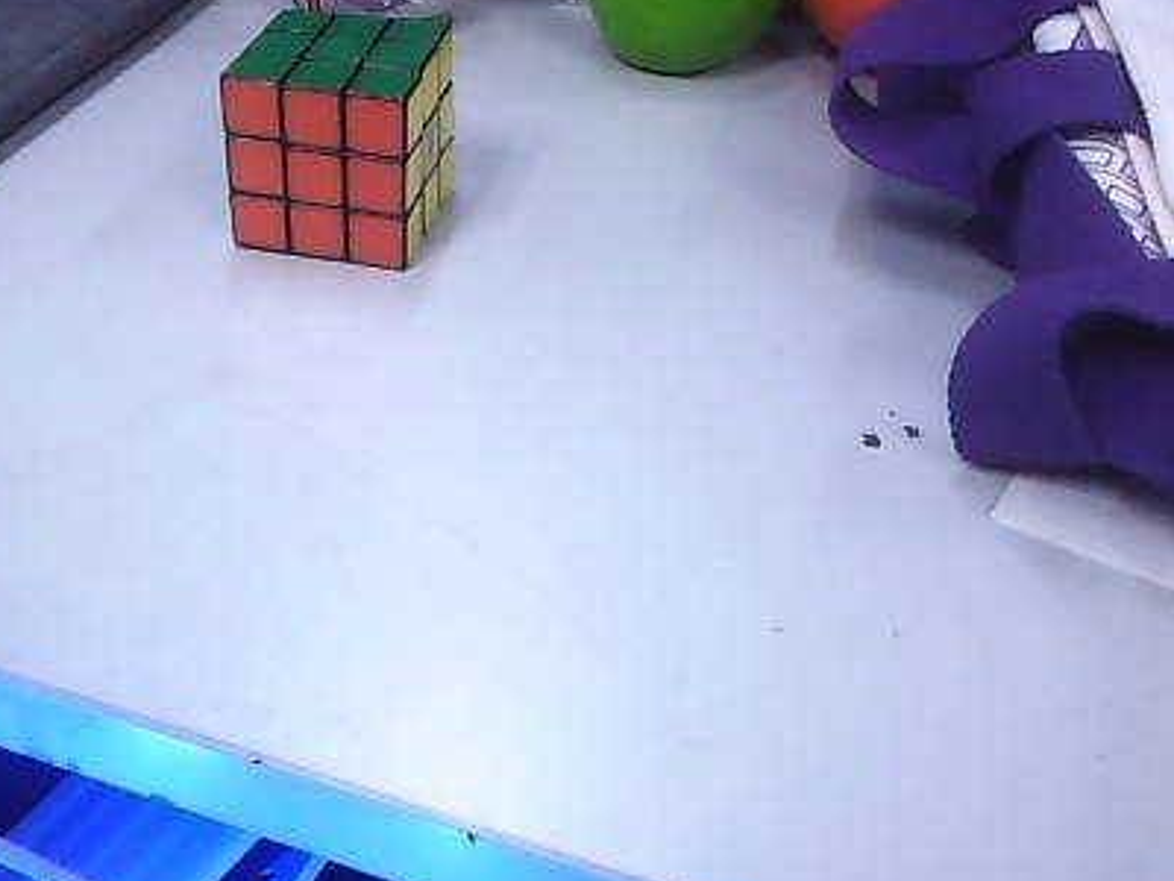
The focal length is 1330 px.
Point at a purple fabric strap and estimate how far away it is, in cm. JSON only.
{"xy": [1093, 365], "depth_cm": 30.7}
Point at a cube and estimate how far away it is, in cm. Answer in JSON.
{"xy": [336, 101], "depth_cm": 38.3}
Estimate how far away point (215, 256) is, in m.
0.422
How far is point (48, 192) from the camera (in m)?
0.456
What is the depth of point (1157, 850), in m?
0.248
